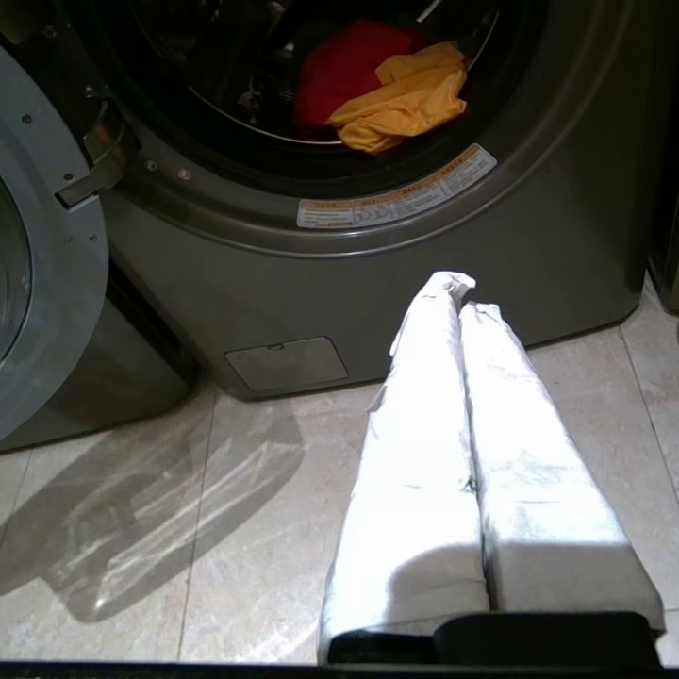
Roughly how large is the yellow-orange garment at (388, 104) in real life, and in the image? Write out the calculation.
Real span: about 16.9 cm
Endpoints: (338, 129), (465, 66)
Span in the image = sqrt((465 - 338)^2 + (129 - 66)^2) = 142 px
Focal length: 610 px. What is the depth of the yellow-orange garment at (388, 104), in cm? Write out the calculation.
Distance = focal length * real span / span in the image = 610 * 16.9 / 142 = 72.6 cm
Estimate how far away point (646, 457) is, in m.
0.83
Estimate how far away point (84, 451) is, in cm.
102.8
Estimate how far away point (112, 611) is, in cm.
85.9
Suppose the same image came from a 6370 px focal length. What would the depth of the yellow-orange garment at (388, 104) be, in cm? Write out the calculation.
Distance = focal length * real span / span in the image = 6370 * 16.9 / 142 = 758.1 cm
